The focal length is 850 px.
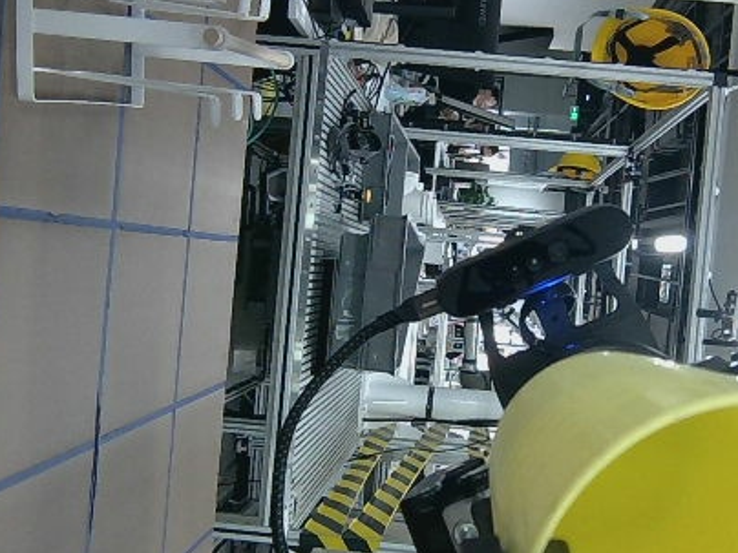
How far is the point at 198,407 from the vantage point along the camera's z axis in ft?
4.219

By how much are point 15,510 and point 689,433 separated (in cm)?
74.9

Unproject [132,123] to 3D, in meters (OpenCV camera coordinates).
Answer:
(-0.262, -0.171, 0.977)

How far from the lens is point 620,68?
178.1 centimetres

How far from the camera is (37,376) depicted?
2.690 ft

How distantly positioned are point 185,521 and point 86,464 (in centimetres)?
37.2

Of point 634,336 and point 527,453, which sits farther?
point 634,336

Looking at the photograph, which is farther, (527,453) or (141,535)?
(141,535)

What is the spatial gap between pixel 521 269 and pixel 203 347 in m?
0.992

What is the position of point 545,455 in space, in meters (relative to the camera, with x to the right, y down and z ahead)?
(0.032, 0.033, 0.152)

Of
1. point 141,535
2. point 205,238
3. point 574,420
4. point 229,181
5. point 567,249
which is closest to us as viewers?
point 574,420

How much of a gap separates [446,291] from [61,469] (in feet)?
2.160

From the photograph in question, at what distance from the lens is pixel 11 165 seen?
2.448ft

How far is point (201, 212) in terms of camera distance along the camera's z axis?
1.230 meters

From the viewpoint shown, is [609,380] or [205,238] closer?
[609,380]

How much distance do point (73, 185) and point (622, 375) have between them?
778mm

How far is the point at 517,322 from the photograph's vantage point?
1.202 ft

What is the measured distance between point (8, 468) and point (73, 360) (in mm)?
139

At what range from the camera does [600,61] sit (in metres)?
1.874

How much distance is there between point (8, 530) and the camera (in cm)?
79.3

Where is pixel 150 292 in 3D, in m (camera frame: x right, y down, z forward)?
(-0.266, 0.020, 1.069)

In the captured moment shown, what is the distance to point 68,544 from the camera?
915mm

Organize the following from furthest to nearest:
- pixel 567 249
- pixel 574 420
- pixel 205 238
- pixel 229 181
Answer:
pixel 229 181 → pixel 205 238 → pixel 567 249 → pixel 574 420
